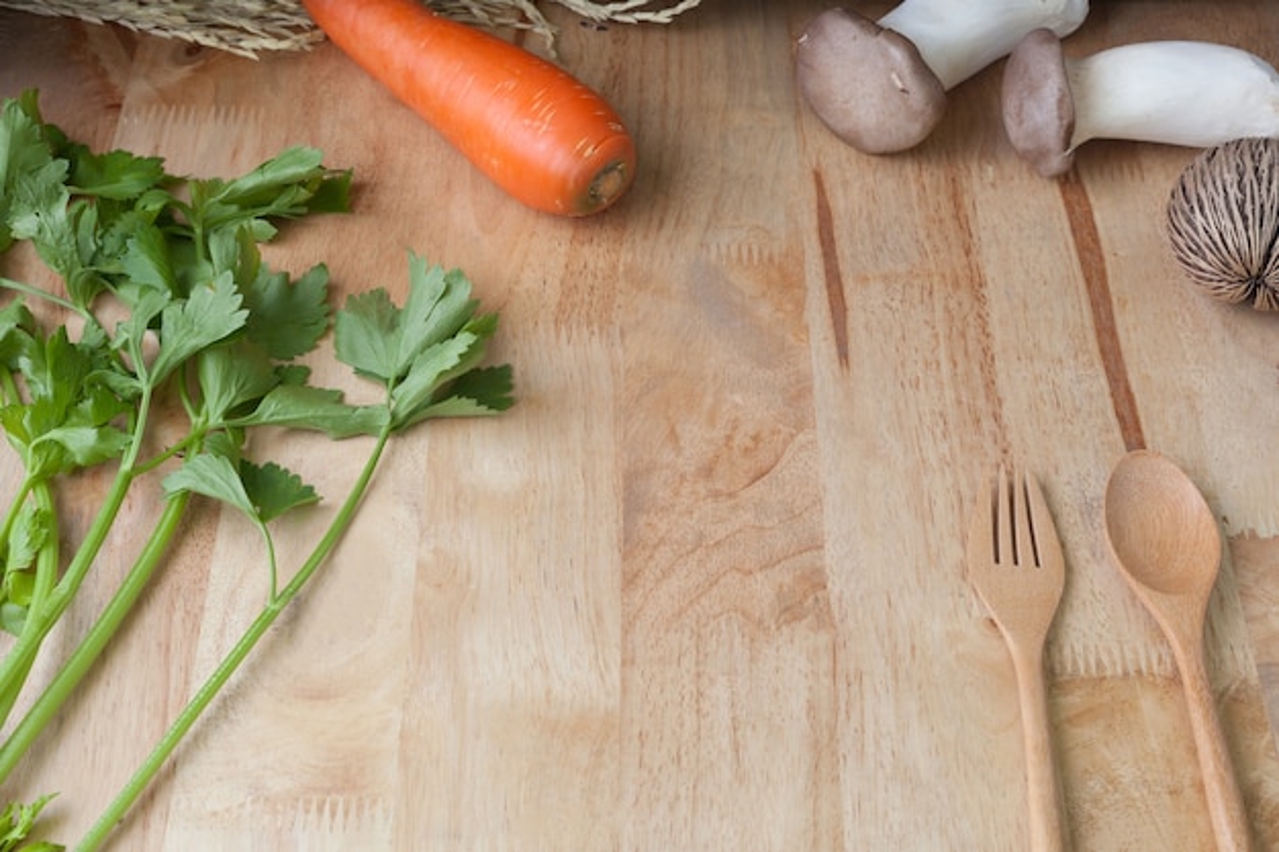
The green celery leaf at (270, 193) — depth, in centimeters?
About 74.7 centimeters
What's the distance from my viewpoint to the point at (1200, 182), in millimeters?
About 714 millimeters
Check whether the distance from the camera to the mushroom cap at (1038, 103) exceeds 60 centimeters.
Yes
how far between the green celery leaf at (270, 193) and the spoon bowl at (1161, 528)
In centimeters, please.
About 30.3 centimeters
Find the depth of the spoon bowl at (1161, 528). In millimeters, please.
About 683 millimeters
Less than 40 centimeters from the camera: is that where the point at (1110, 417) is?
No
